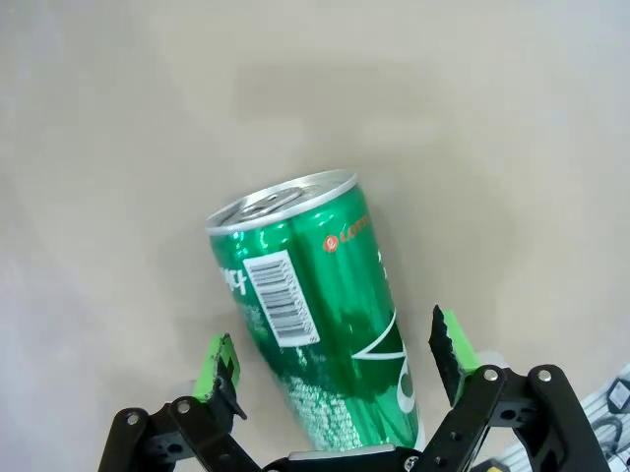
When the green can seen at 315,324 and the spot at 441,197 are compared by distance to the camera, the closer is the green can seen at 315,324.
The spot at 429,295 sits 0.156 meters from the camera.
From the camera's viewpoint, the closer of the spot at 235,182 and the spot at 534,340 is the spot at 235,182.
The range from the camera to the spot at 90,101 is 0.125 meters.
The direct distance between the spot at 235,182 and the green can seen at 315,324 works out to 0.067 meters.
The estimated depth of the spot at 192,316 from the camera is 0.157 meters.
